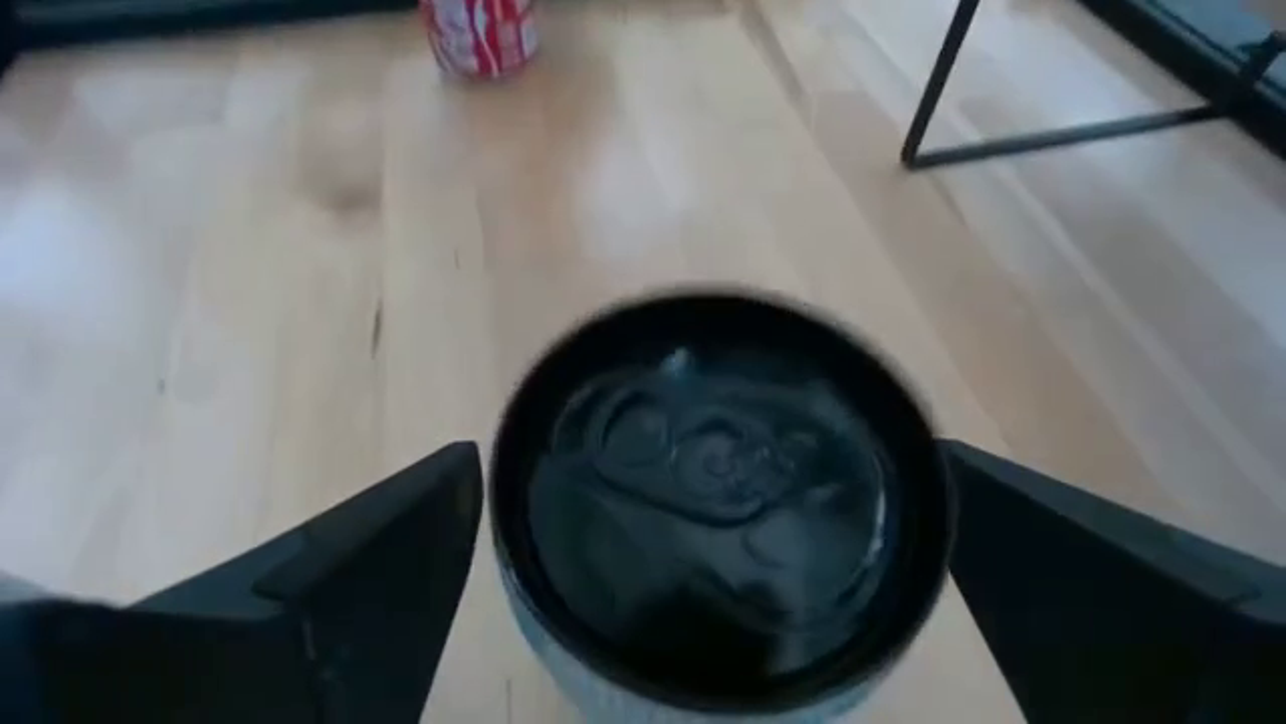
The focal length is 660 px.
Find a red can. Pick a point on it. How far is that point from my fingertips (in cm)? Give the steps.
Where the fingertips would meet: at (708, 475), depth ~ 10.9 cm
Red can: at (479, 29), depth ~ 37.8 cm
Ahead = object depth - fingertip depth = 37.8 - 10.9 = 26.9 cm
Right of the fingertips ~ -10.7 cm
Down from the fingertips ~ -21.3 cm
Total distance = sqrt(ahead**2 + right**2 + down**2) = sqrt(26.9**2 + (-10.7)**2 + (-21.3)**2) = 35.9 cm
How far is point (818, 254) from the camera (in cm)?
31.6
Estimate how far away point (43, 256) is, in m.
0.324
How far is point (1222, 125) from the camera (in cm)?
37.3
